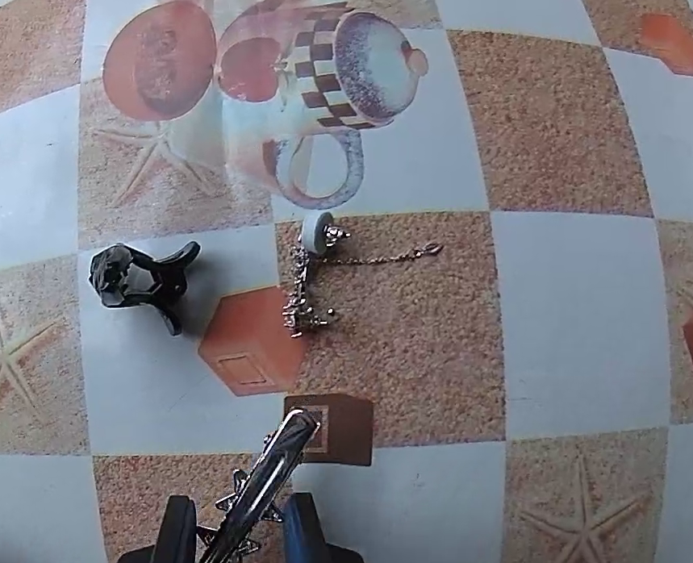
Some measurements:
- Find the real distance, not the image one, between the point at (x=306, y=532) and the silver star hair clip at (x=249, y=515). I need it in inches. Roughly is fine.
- They're about 1 inch apart.
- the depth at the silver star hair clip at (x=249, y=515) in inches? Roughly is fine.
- I'd estimate 4 inches.
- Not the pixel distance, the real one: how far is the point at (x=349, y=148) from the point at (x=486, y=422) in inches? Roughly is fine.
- ~4 inches
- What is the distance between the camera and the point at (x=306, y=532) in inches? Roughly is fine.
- It's 4 inches away.
